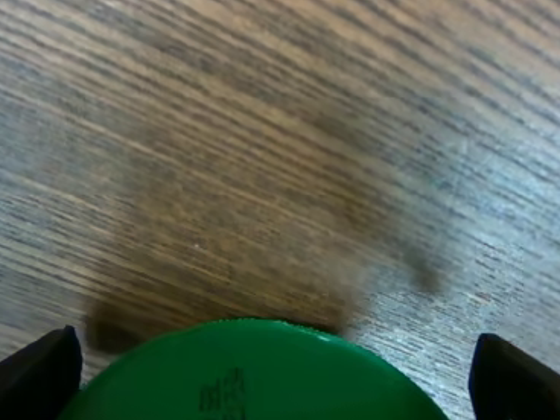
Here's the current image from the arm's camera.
sideways offset of the green lid from fingertips: Left by 3 millimetres
